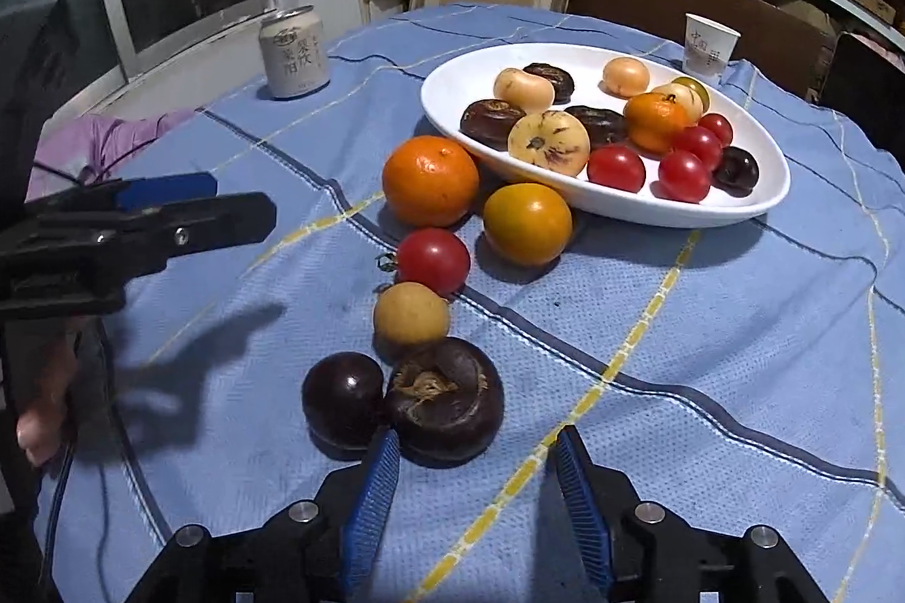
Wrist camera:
width check, the wrinkled dark fruit at (445, 400) vs 2 centimetres: is it wider
Reply YES or NO.
YES
How do the paper cup and the wrinkled dark fruit at (445, 400) compare, which is closer to the camera?
Of the paper cup and the wrinkled dark fruit at (445, 400), the lower depth value goes to the wrinkled dark fruit.
Camera distance of the white plate, in cm? Roughly is fine.
In camera coordinates, the white plate has a depth of 26 centimetres.
So how far away from us is the blue cloth in this picture, in cm? Roughly is fine.
Relative to the camera, the blue cloth sits at a depth of 15 centimetres.
